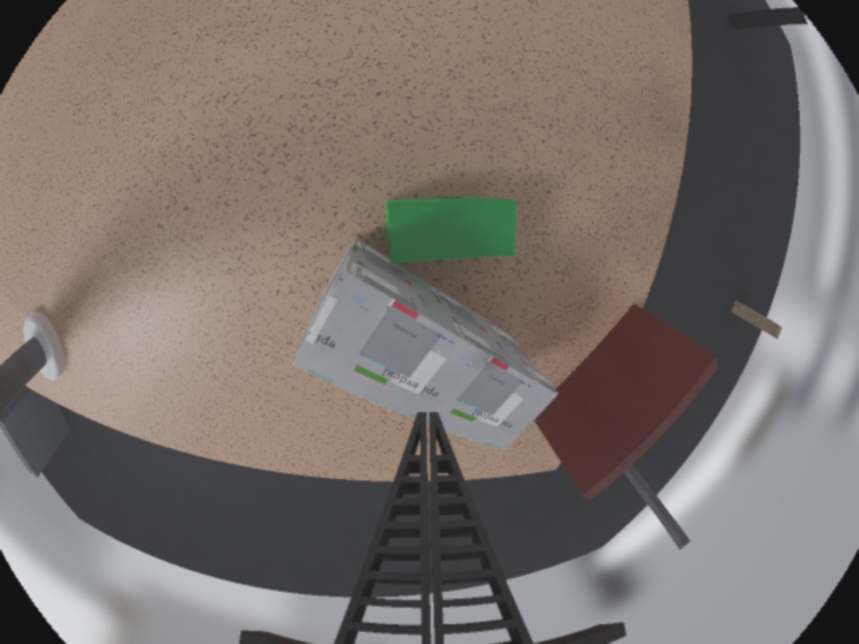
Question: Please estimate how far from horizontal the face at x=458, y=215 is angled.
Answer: 0 degrees.

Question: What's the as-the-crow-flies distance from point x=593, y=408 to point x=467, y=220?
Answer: 8.4 in.

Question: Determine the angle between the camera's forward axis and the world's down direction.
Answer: 27 degrees.

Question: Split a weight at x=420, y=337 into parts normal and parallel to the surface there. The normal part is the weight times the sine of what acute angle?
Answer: 90 degrees.

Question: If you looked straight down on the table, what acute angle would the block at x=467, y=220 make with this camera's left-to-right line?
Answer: 2 degrees.

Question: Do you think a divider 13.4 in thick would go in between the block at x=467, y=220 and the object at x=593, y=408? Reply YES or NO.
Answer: NO.

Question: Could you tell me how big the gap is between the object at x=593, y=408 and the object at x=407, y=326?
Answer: 3.8 in.

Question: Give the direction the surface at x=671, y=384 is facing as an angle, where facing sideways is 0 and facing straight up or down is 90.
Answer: 0 degrees.

